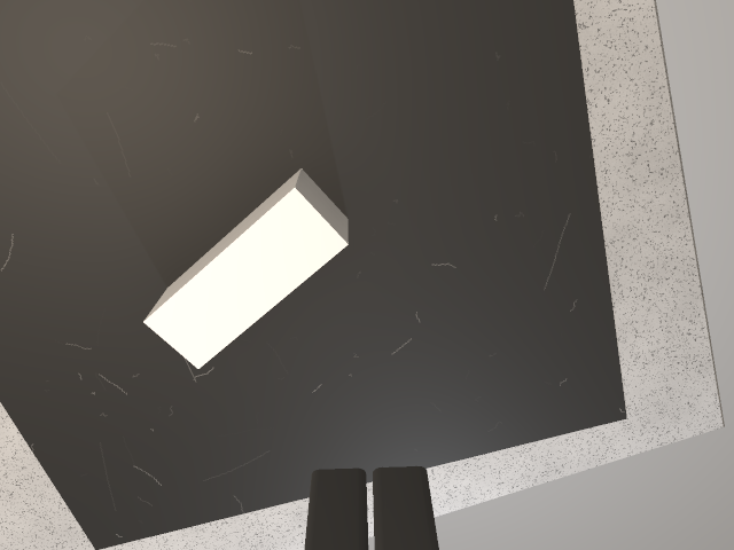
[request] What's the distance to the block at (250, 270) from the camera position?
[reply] 27.7 cm.
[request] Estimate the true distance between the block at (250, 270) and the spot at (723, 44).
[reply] Straight line: 114.2 cm.
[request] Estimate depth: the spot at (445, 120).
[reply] I'd say 29.4 cm.
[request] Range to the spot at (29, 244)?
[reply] Around 31.2 cm.
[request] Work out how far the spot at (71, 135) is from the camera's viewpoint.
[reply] Looks like 29.1 cm.
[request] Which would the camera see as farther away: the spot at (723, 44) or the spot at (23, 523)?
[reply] The spot at (723, 44), I'd say.
